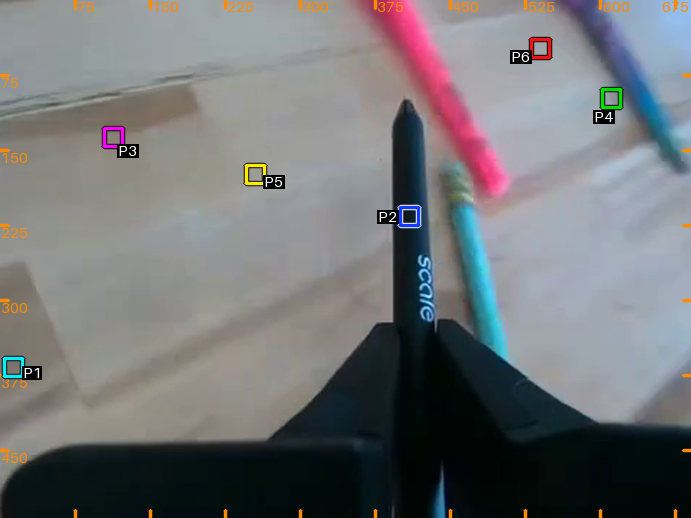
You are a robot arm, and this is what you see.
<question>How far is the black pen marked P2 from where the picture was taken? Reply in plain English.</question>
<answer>The camera is 0.119 m from the black pen marked P2.</answer>
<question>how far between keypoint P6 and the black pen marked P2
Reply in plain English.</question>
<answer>Close to 0.177 m.</answer>
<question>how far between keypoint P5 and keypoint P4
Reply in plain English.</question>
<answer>approx 0.201 m</answer>
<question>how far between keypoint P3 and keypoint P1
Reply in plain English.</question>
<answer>Just about 0.071 m.</answer>
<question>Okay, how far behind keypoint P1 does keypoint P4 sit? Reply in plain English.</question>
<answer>It's 0.128 m farther away.</answer>
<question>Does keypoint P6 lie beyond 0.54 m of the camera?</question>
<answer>no</answer>
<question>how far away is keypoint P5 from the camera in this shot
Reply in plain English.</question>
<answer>I'd say 0.155 m.</answer>
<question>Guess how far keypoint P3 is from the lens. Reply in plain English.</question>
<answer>Keypoint P3 sits about 0.145 m away.</answer>
